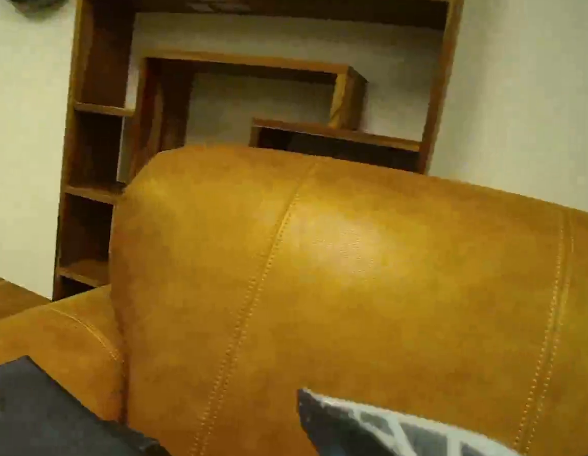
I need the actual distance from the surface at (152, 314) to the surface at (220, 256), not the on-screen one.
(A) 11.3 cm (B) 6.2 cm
A
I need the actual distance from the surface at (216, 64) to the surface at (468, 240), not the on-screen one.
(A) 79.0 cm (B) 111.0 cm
B
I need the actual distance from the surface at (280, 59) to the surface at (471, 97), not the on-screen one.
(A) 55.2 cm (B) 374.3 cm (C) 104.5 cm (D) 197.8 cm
A
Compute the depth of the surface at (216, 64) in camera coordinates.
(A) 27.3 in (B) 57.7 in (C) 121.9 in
B
